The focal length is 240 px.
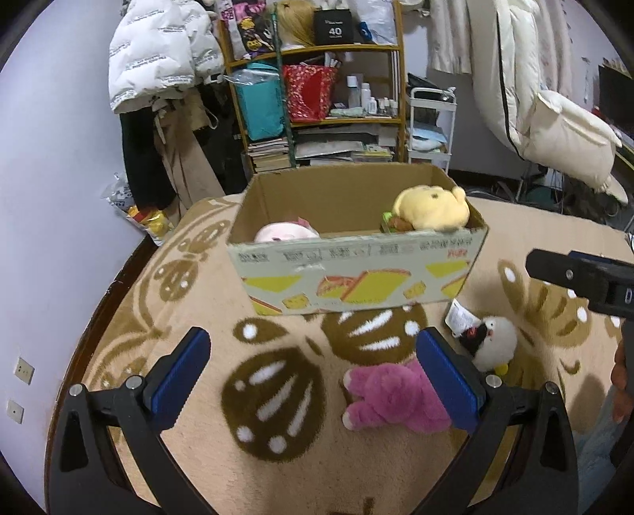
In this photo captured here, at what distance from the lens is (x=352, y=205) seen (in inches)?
13.07

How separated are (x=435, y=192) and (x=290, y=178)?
17.9 centimetres

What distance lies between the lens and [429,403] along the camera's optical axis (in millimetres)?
159

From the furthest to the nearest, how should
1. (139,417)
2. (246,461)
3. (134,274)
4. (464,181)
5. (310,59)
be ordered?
(464,181), (134,274), (310,59), (246,461), (139,417)

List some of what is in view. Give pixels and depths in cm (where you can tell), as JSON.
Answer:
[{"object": "pale pink plush", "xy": [285, 234]}, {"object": "white cart", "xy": [432, 127], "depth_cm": 93.1}, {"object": "white fluffy bird plush", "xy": [495, 343], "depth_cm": 18.3}, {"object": "pink plush bear", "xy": [392, 400], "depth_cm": 16.8}, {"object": "yellow plush", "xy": [432, 210], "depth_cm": 19.3}, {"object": "cluttered wooden shelf", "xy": [317, 99], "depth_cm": 82.0}]

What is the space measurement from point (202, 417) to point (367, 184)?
0.343 metres

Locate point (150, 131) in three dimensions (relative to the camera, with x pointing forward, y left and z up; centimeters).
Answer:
(69.6, 63.1, 49.1)

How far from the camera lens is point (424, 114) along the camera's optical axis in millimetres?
954

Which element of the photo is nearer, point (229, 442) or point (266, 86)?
point (229, 442)

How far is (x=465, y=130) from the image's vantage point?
1020 mm

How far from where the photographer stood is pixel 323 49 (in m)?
0.666

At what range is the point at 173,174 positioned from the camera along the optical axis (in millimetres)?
890

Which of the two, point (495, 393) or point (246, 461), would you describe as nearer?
point (495, 393)

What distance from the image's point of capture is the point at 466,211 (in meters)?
0.181

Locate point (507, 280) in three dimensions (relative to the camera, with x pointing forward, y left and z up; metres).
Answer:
(0.269, -0.279, -0.032)

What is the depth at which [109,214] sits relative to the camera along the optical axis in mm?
825

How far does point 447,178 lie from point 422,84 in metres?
0.769

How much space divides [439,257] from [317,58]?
3.027 feet
